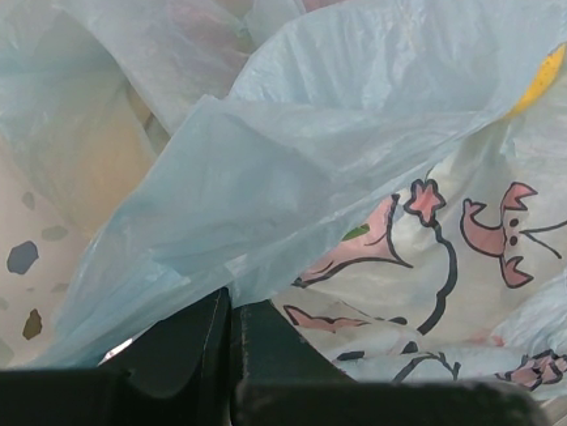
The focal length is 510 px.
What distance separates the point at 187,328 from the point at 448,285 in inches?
9.92

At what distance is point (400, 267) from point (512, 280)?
0.06m

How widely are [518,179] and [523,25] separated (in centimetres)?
17.3

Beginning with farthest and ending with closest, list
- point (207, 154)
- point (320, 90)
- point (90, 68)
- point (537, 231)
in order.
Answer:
point (537, 231) → point (90, 68) → point (320, 90) → point (207, 154)

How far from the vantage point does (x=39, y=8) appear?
7.47 inches

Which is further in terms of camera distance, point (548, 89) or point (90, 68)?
point (548, 89)

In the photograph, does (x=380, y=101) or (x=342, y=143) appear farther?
(x=380, y=101)

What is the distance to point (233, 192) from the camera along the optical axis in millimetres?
112

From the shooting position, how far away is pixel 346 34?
143 millimetres

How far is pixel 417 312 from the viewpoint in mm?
304

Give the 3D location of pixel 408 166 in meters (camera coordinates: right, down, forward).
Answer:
(0.031, -0.012, 0.130)

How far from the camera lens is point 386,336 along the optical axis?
0.20 meters

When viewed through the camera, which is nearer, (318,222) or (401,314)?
(318,222)

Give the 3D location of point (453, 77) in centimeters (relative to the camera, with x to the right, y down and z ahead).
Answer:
(5.1, -4.0, 15.1)

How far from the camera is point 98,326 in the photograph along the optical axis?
10.5 cm

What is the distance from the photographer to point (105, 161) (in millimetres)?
238

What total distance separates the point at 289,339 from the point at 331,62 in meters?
0.08

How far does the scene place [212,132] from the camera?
0.365 ft

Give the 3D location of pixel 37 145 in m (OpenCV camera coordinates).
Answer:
(-0.115, -0.031, 0.230)

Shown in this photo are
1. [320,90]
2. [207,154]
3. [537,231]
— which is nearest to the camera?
[207,154]

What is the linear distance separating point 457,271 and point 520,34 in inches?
7.42

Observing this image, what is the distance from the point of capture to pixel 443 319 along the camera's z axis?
0.30 meters

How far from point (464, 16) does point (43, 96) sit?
182 millimetres
